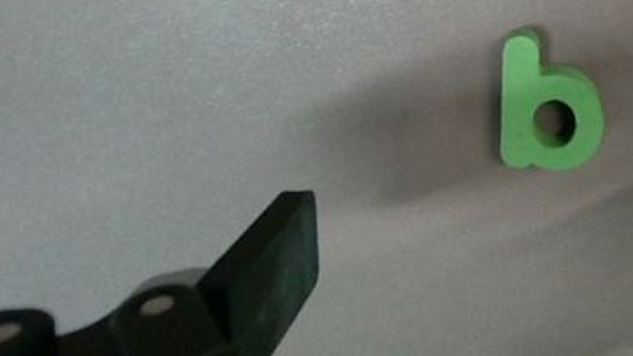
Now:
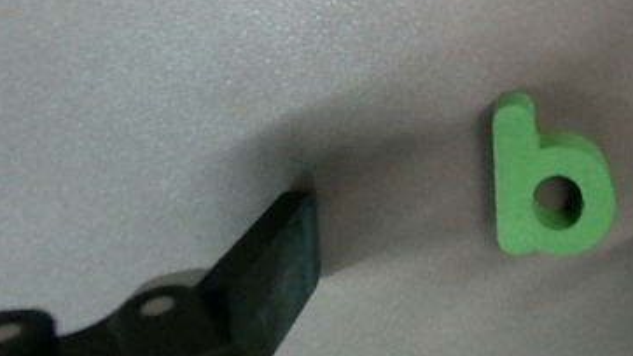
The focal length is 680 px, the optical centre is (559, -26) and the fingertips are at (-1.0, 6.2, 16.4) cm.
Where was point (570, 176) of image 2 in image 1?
[566, 101]
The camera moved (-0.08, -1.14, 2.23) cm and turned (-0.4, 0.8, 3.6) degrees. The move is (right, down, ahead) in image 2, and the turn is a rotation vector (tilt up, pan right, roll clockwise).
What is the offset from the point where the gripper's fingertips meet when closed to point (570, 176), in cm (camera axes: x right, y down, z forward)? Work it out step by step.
Same point in image 1: (566, 101)
Lens distortion: small
With the camera's turn undone = (566, 101) rotated by (0.4, -0.8, -3.6) degrees = (564, 96)
Shift in y = 96 - 176 = -80 px
Pixels from centre = 96 - (-26) = 122 px
Depth = (focal length * move down - pixels from centre * move ahead) / shift = (680 * (-1.14) - 122 * 2.23) / (-80) = (-775.2 - 272.06) / (-80) = -1047.26 / (-80) = 13.1 cm
Right of the camera = (x - centre x) * depth / focal length = (570 - 559) * 13.1 / 680 = 0.2 cm
Down from the camera = (y - centre y) * depth / focal length = (176 - (-26)) * 13.1 / 680 = 3.9 cm
From the fingertips = (right, down, depth) - fingertips = (0.2, 3.9, 13.1) - (-1.0, 6.2, 16.4) = (1.2, -2.3, -3.3) cm
Is that point where the fingertips would close? no
